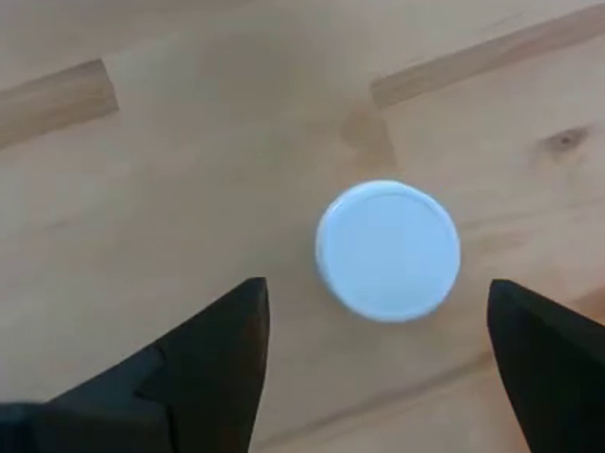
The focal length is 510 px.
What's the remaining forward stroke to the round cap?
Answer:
Something like 2cm.
